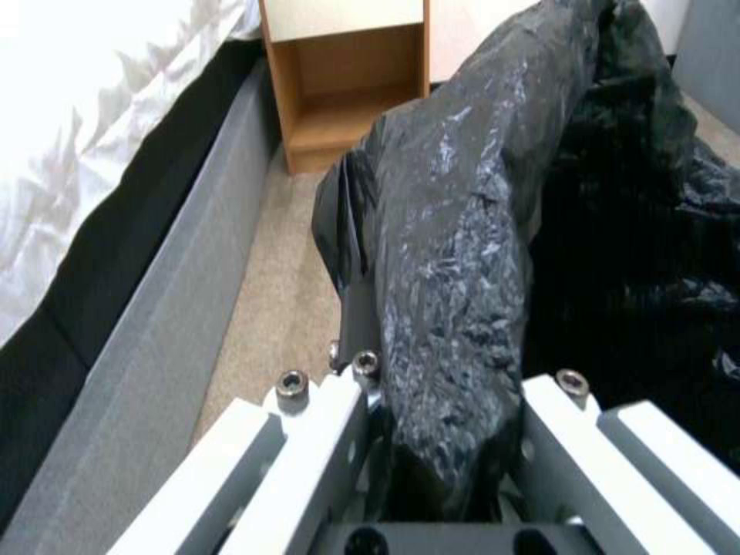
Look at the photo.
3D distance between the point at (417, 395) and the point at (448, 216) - 1.3 inches.
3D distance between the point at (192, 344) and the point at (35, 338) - 9.2 inches.
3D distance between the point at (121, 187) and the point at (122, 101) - 4.3 inches.
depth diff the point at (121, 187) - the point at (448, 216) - 16.4 inches.
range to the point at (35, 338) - 14.8 inches.
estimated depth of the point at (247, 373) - 26.2 inches.
